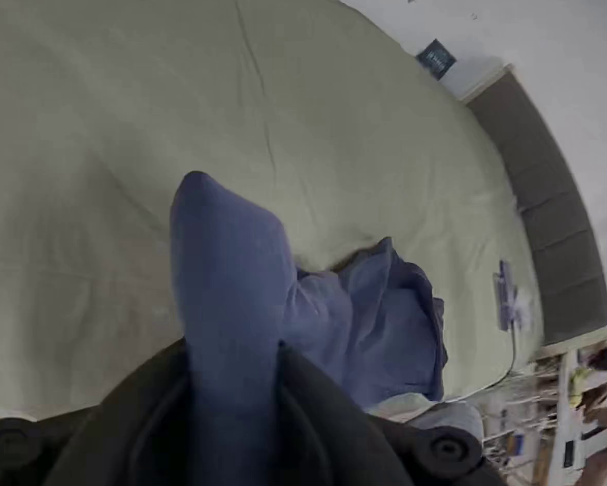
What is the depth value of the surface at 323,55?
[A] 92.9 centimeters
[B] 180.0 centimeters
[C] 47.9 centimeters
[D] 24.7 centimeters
C
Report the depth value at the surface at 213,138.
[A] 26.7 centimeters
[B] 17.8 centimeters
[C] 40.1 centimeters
A
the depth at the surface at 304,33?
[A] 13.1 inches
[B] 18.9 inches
B
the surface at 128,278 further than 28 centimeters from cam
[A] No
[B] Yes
A
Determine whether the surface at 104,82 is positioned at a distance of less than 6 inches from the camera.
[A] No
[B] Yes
A
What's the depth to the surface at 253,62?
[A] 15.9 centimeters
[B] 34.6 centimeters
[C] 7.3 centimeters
B
